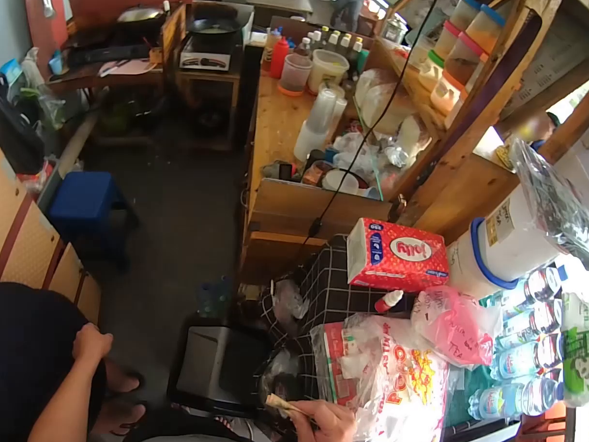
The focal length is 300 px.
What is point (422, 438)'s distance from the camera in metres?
0.38

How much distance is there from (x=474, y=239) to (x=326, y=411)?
38.1cm

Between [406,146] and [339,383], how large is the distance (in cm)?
61.7

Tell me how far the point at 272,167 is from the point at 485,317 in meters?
0.75

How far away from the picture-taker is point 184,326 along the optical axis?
3.049ft

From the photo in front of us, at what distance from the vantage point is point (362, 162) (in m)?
0.85

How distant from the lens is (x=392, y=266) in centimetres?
48.3

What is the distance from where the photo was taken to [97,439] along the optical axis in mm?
882

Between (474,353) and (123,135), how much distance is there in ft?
7.35

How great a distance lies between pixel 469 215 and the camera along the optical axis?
759 mm

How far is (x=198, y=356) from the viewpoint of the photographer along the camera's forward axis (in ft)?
2.77

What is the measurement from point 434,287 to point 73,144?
209.1 cm

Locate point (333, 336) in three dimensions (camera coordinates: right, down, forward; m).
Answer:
(0.070, 0.191, 0.474)

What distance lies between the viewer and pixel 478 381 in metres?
0.48

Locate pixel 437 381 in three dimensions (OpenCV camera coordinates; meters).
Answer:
(0.268, 0.276, 0.436)

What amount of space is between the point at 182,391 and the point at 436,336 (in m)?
0.75

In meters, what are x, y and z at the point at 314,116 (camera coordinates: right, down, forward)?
(0.072, -0.343, 0.938)

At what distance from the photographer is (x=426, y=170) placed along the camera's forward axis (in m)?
0.53
